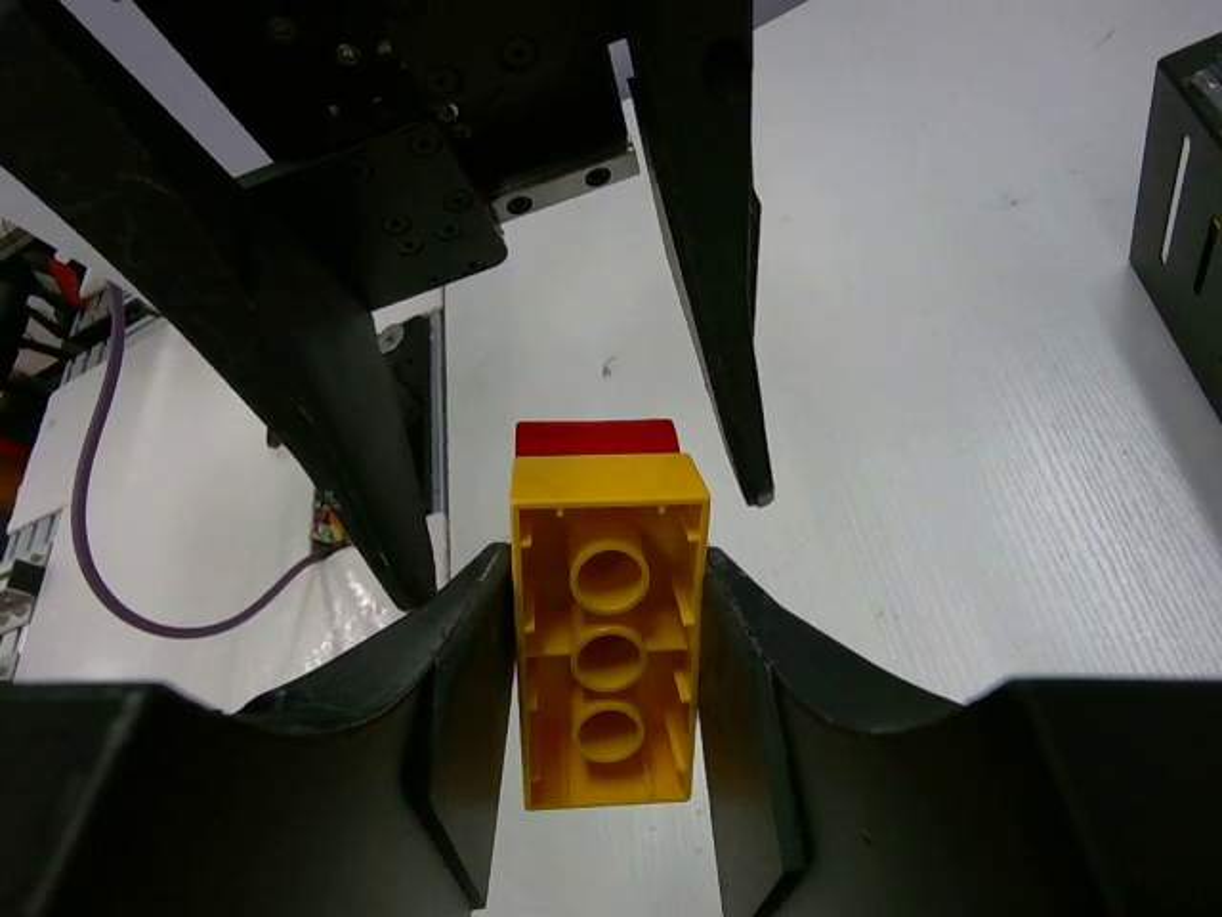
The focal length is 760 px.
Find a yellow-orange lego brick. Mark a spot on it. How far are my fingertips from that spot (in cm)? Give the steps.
Where the fingertips would meet: at (604, 561), depth ≈ 14.9 cm
Yellow-orange lego brick: at (608, 526), depth ≈ 12.4 cm
Forward = object depth - fingertip depth = 12.4 - 14.9 = -2.5 cm
Right of the fingertips ≈ 0.1 cm
Down from the fingertips ≈ -0.9 cm
Total distance = √(forward² + right² + down²) = √((-2.5)² + 0.1² + (-0.9)²) = 2.7 cm
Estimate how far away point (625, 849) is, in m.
0.383
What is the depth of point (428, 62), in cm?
13.4
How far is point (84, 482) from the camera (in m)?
0.420
